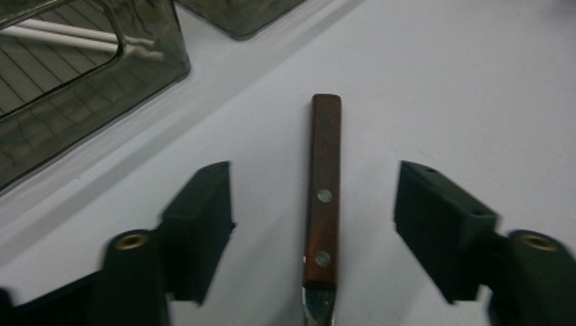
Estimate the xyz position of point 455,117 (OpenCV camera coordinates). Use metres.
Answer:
(0.096, -0.026, 0.168)

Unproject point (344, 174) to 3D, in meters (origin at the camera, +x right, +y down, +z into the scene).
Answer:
(0.028, 0.006, 0.146)

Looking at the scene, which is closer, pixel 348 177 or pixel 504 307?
pixel 504 307

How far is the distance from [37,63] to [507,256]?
0.767 ft

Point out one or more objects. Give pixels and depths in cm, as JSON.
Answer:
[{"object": "knife", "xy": [324, 204], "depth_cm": 12.7}]

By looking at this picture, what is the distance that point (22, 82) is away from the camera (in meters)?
0.16

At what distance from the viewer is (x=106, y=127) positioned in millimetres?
153

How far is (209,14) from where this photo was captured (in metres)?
0.19

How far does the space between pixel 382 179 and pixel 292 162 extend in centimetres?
4.5

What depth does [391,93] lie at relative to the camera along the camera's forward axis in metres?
0.18

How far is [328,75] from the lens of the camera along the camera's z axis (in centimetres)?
18.1

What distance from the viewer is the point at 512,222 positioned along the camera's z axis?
0.14 metres

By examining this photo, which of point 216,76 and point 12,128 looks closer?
point 12,128

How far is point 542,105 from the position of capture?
176 millimetres

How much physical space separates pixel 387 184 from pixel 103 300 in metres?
0.12

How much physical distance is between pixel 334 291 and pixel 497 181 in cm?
10.3

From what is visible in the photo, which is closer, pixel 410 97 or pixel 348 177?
pixel 348 177

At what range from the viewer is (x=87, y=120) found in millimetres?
142
